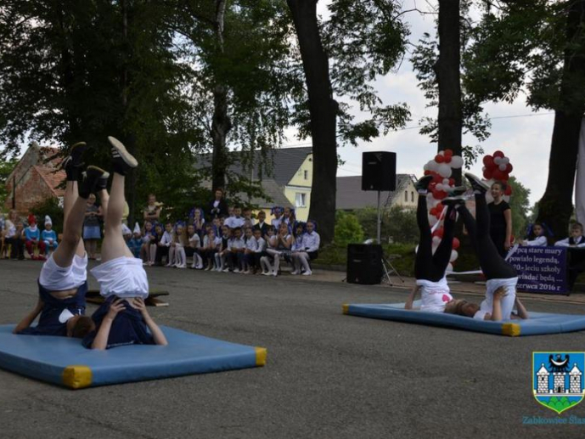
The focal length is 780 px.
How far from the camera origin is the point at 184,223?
73.6 feet

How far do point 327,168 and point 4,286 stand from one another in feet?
36.1

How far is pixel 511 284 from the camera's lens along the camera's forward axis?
30.2ft

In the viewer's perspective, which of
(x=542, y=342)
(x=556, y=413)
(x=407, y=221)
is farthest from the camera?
(x=407, y=221)

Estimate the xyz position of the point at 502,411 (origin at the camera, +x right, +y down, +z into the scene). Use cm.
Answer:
(145, 133, 544)

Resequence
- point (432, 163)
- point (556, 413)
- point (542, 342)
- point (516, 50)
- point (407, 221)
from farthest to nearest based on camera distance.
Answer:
point (407, 221) → point (516, 50) → point (432, 163) → point (542, 342) → point (556, 413)

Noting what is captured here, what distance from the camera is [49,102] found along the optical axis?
26866 millimetres

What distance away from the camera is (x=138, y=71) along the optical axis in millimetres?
27583

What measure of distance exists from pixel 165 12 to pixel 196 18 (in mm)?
1866

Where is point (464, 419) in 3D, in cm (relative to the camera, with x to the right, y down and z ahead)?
(114, 132, 519)

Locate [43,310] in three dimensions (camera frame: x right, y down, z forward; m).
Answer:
(-2.40, 0.88, 7.55)

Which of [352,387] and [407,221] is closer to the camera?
[352,387]

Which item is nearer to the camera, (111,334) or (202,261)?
(111,334)

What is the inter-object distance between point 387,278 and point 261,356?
1107 cm

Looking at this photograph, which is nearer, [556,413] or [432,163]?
[556,413]

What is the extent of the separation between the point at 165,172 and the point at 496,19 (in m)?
14.9

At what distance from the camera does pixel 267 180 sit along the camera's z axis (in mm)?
75614

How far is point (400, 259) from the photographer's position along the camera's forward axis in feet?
68.2

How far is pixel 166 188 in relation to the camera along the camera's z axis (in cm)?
2823

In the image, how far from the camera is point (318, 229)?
2274cm

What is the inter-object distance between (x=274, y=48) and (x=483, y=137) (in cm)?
884

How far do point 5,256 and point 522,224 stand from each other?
60956 millimetres

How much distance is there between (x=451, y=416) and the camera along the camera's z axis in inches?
207
